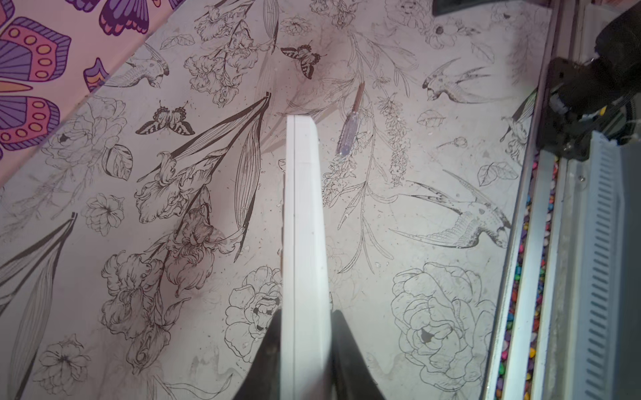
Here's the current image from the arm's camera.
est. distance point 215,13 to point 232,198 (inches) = 15.4
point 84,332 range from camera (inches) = 11.0
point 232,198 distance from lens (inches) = 13.3
